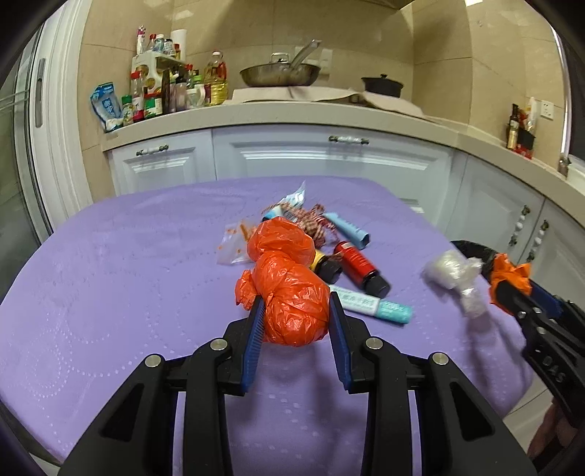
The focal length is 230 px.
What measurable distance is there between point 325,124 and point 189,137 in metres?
0.393

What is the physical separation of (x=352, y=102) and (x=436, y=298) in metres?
0.615

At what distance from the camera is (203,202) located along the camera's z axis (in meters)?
0.367

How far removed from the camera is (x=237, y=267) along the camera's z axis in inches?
9.10

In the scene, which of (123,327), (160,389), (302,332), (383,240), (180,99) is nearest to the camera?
(160,389)

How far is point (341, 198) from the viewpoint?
15.16 inches

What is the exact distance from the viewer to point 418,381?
61 millimetres

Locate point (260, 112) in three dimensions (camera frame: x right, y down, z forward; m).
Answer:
(-0.094, -0.359, 0.521)

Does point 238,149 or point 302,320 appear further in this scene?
point 238,149

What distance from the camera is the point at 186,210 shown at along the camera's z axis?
34.5 centimetres

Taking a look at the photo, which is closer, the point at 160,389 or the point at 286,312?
the point at 160,389

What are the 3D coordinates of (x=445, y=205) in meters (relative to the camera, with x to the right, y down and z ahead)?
(0.573, -0.156, 0.710)

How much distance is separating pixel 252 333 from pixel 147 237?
27.5 centimetres

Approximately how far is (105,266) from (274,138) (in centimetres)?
52.6

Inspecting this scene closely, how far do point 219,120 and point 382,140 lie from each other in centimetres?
47.8

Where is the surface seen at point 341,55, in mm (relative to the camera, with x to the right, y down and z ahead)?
(235, -982, 825)

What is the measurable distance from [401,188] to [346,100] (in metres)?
0.343

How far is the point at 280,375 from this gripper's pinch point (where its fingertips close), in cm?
5.6

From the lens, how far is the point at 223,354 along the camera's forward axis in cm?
7.2

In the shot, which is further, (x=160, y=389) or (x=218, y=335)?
(x=218, y=335)

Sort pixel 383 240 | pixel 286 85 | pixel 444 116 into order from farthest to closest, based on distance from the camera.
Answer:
pixel 444 116 → pixel 286 85 → pixel 383 240

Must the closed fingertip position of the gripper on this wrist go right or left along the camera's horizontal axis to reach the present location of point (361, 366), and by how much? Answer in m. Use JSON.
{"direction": "right", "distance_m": 0.023}

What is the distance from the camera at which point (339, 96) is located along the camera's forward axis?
0.551m

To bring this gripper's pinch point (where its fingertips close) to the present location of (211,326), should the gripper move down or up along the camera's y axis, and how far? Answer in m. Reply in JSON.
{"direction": "down", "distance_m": 0.031}

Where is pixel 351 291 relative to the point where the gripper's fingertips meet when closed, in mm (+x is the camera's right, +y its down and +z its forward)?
(52, 6, 67)

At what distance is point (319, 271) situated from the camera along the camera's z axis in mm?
212

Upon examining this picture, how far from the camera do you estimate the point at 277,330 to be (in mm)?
100
